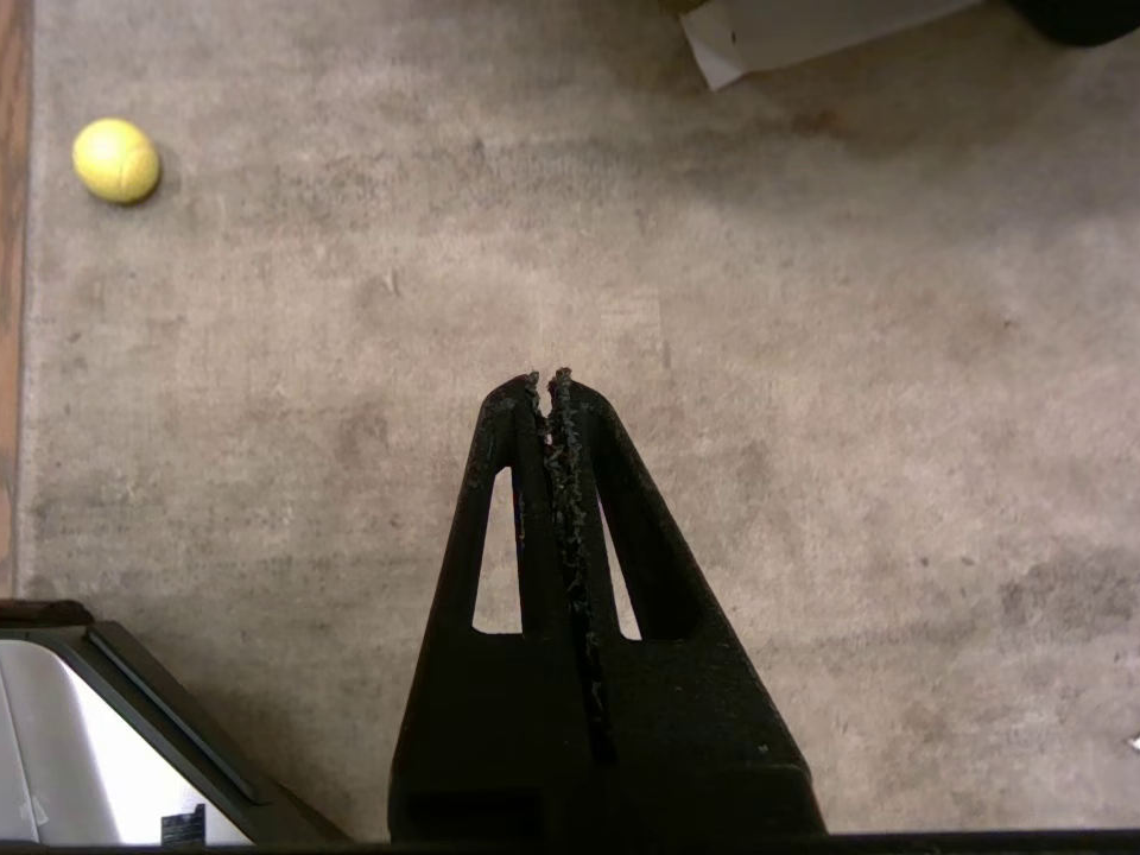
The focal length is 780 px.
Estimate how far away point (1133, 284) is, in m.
0.66
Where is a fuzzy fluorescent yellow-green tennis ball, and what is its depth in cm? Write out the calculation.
Position in the image: (116, 164)
Edge pixels: (80, 178), (151, 143)
Span in pixels = √((151 - 80)² + (178 - 143)²) = 79 px
Real span ≈ 6.2 cm
Depth = focal length × real span / span in pixels = 780 × 6.2 / 79 = 61.2 cm
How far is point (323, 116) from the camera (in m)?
0.68
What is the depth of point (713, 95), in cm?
68.7
